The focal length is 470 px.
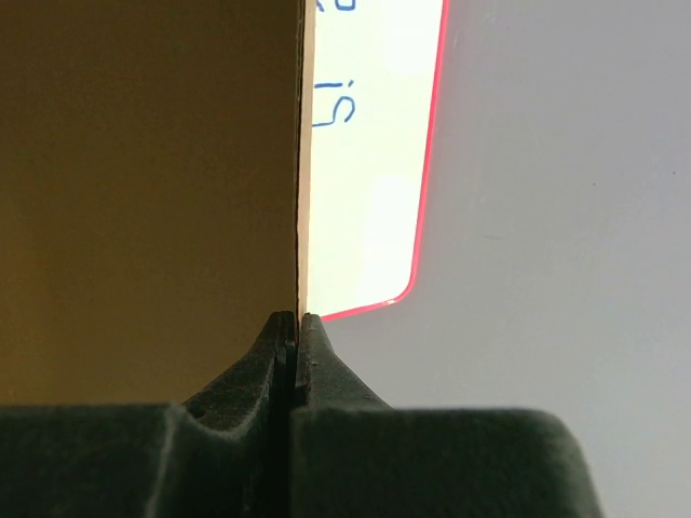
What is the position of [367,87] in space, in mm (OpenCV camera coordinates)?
(17, -138, 381)

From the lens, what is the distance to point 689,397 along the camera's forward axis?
47.5 centimetres

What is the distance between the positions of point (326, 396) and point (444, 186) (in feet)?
1.328

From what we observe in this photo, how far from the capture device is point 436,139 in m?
0.449

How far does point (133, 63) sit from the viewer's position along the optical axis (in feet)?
0.471

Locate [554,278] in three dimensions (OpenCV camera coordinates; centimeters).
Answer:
(20.2, 2.0, 46.6)

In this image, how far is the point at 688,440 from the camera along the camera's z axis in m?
0.488

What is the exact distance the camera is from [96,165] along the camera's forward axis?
0.518 feet

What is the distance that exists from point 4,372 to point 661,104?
0.500 metres

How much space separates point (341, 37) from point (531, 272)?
283 mm

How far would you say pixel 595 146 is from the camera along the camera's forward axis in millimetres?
425

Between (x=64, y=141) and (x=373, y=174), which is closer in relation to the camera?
(x=64, y=141)

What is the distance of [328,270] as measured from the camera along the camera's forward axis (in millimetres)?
415

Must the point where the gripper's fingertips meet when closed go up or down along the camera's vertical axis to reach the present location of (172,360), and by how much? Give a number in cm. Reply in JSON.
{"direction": "down", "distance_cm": 2.2}

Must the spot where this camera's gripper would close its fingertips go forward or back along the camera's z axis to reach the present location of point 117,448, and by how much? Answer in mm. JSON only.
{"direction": "back", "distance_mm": 118}

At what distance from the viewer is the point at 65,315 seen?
18.4 cm

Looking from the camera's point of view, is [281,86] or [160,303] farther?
[160,303]

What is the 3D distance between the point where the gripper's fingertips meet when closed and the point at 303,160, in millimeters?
52

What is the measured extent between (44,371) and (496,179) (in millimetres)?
394

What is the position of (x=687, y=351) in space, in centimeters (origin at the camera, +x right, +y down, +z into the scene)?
(32.4, 8.8, 46.2)

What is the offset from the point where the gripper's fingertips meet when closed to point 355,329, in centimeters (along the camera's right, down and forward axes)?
(2.5, 5.8, 36.9)

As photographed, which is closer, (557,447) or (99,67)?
(557,447)

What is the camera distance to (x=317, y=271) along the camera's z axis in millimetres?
408

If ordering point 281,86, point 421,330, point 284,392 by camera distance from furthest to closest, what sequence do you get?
point 421,330, point 281,86, point 284,392

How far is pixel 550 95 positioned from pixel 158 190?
14.91 inches

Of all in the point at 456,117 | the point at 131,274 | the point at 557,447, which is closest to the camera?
the point at 557,447

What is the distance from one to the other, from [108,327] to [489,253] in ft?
1.234
